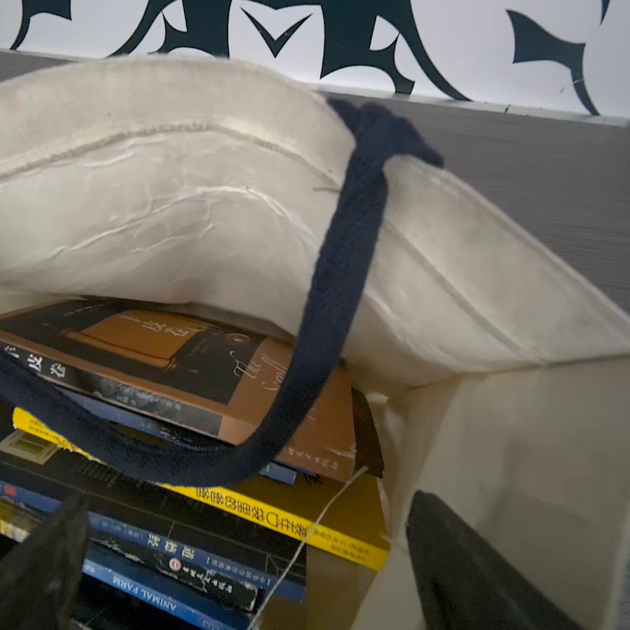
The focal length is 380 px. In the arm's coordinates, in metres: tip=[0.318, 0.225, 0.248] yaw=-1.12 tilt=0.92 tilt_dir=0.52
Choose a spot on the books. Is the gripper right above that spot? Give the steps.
Books: at (205, 515)
Where the gripper would land: (278, 501)
Offset right in the image ≈ -0.039 m
Offset up in the image ≈ -0.007 m
Image right, in the arm's axes = (cos(yaw), sin(yaw)) = (cos(-1.12), sin(-1.12)) = (0.436, -0.900)
Image up, in the arm's axes = (-sin(yaw), cos(yaw)) = (0.900, 0.436)
Move = offset right * image right + offset up * image up = -0.039 * (0.436, -0.900) + (-0.007) * (0.900, 0.436) = (-0.023, 0.032) m
Goal = tip + move = (0.318, 0.225) + (-0.023, 0.032) = (0.295, 0.257) m
Distance to move = sqrt((-0.023)^2 + 0.032^2) = 0.039 m
Lined up (within 0.02 m)? 0.039 >= 0.02, so no
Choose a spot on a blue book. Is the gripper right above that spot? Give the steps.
Blue book: at (170, 596)
Where the gripper would land: (278, 501)
Offset right in the image ≈ -0.052 m
Offset up in the image ≈ -0.038 m
Image right, in the arm's axes = (cos(yaw), sin(yaw)) = (cos(-1.12), sin(-1.12)) = (0.436, -0.900)
Image up, in the arm's axes = (-sin(yaw), cos(yaw)) = (0.900, 0.436)
Move = offset right * image right + offset up * image up = -0.052 * (0.436, -0.900) + (-0.038) * (0.900, 0.436) = (-0.057, 0.030) m
Goal = tip + move = (0.318, 0.225) + (-0.057, 0.030) = (0.261, 0.255) m
Distance to move = sqrt((-0.057)^2 + 0.030^2) = 0.064 m
Lined up (within 0.02 m)? 0.064 >= 0.02, so no
